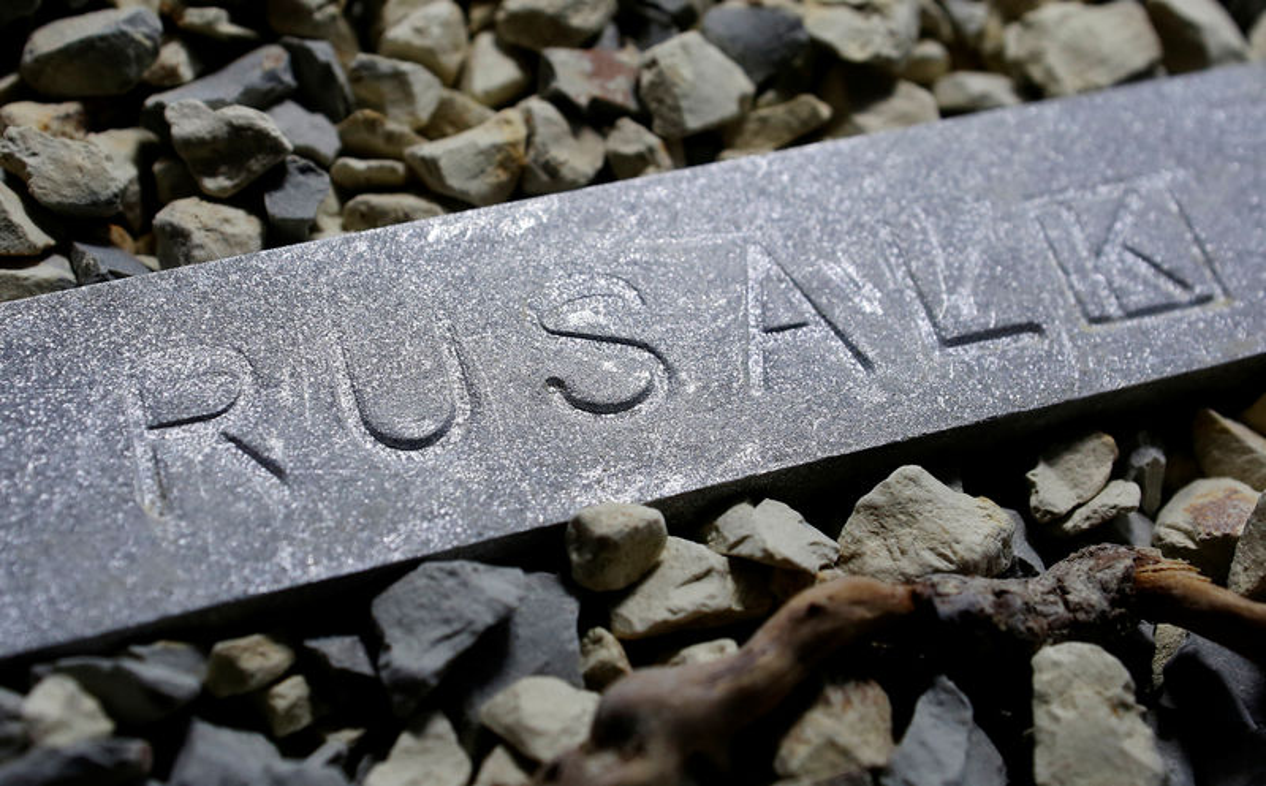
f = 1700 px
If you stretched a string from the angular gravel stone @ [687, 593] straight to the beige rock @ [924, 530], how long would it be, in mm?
32 mm or so.

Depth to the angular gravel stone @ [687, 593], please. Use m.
Around 0.209 m.

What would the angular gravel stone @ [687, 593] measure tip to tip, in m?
About 0.018 m, I think.

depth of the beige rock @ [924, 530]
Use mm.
216 mm.

